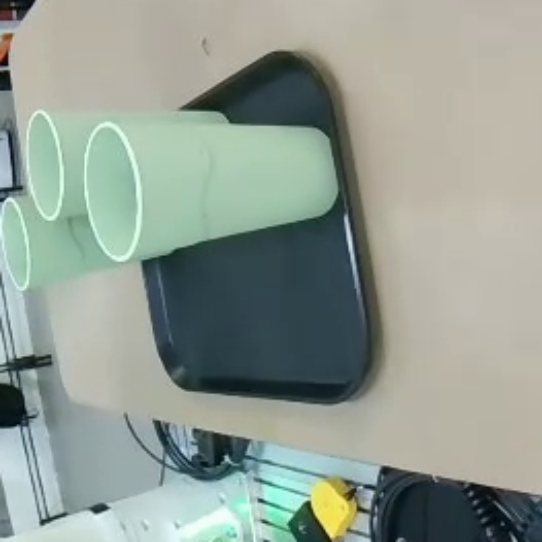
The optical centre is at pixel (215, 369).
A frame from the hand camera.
In metres, what is the displacement from the camera's optical center to the cup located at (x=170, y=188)? Use the axes x right, y down, z forward. (-0.030, -0.111, 0.427)
